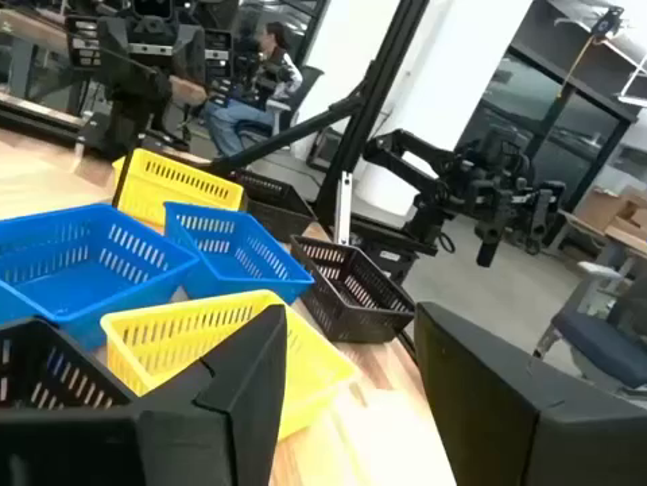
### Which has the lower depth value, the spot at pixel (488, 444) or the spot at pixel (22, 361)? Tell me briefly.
The spot at pixel (488, 444) is in front.

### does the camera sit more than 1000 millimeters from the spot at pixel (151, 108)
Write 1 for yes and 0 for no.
0

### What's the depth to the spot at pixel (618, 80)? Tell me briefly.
4837 millimeters from the camera.

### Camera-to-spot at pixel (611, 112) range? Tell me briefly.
Estimated at 4944 millimeters.

